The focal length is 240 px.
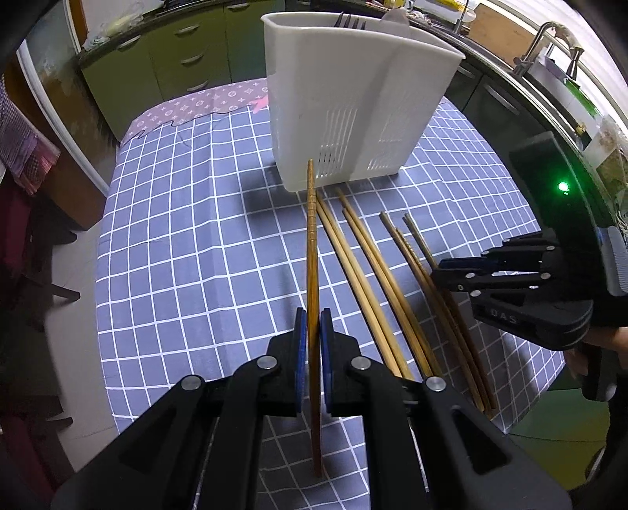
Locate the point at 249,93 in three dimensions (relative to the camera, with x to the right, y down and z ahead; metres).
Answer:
(-0.096, -0.252, 0.301)

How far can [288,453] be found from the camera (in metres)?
0.14

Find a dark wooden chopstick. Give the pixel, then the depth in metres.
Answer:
[311,251], 0.136 metres

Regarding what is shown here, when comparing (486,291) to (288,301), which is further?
(288,301)

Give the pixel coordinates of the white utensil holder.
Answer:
[353, 105]

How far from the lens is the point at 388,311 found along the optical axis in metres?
0.20

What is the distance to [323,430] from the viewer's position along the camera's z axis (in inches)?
6.06

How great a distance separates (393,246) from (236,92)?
32.4 centimetres

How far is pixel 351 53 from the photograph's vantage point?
0.336 feet

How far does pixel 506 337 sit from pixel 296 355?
0.25m

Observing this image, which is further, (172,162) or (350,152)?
(172,162)

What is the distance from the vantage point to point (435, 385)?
64 millimetres

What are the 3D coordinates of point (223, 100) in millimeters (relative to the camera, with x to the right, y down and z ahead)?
(-132, -236, 291)

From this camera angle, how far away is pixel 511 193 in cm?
27.4

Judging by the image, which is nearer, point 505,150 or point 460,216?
point 460,216

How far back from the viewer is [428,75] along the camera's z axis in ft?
0.41

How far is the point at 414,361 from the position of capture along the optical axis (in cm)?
18.0

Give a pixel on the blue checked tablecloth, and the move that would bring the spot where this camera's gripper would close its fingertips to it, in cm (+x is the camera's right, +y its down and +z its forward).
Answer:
(188, 243), offset (-11.4, -4.7, 7.3)

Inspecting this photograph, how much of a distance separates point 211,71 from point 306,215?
1612 millimetres

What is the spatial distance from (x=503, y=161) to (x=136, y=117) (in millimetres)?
1948
